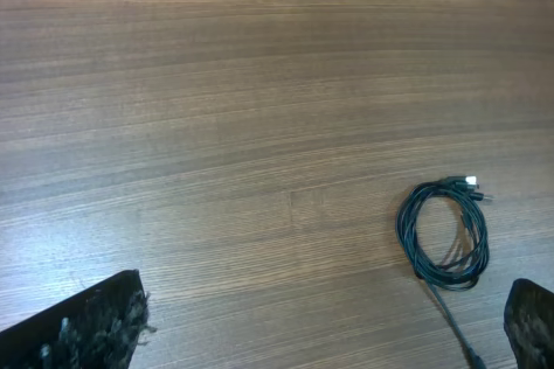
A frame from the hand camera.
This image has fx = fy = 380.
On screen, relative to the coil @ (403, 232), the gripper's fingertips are lower.
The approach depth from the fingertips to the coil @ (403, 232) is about 29cm.
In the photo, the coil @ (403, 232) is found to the right of the gripper.
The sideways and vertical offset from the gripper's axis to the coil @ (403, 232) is 9cm to the right and 20cm down.
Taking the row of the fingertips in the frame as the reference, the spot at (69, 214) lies above it.
